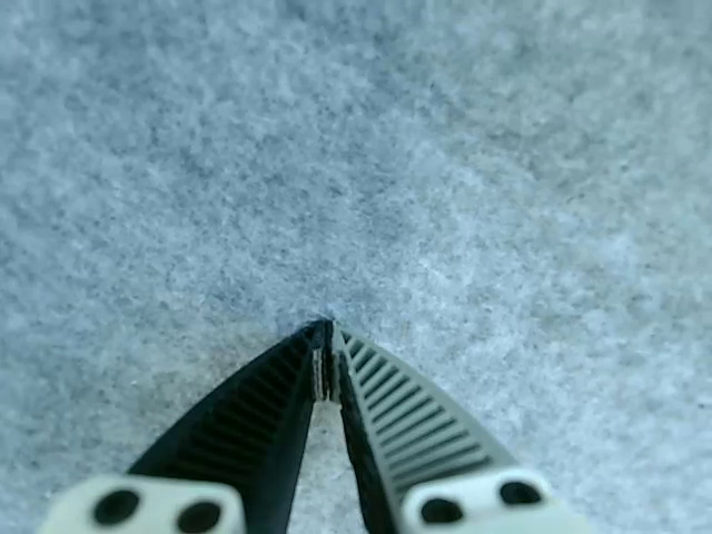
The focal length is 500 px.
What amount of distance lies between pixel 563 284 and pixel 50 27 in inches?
6.03

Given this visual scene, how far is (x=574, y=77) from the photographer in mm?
132

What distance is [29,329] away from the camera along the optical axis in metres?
0.149

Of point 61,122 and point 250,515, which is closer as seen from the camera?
point 250,515

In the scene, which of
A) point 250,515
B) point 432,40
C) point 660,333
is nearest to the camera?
point 250,515

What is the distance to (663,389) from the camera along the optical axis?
15.9 centimetres

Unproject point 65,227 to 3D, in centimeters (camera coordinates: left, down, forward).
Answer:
(8.1, -1.1, 14.1)

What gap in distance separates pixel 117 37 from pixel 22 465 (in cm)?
13.5

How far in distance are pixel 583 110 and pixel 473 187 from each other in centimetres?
3.5

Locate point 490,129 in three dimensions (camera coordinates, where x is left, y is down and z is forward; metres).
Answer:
(-0.036, -0.037, 0.133)

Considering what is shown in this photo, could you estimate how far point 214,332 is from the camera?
0.485ft

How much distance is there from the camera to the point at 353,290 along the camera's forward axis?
5.70 inches

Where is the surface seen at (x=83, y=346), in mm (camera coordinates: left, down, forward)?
(82, 24, 152)

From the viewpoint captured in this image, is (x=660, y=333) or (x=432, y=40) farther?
(x=660, y=333)

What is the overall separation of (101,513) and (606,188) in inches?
5.47

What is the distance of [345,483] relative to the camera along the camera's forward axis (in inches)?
6.31

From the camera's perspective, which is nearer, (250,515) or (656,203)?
(250,515)

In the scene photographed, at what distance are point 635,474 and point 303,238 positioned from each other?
132 millimetres

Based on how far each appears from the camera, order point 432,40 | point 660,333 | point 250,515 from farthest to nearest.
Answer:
point 660,333
point 432,40
point 250,515

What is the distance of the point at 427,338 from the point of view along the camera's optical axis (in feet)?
0.493

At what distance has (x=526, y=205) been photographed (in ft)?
0.459

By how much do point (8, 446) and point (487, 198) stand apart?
16.8cm

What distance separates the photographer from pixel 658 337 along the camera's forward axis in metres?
0.155
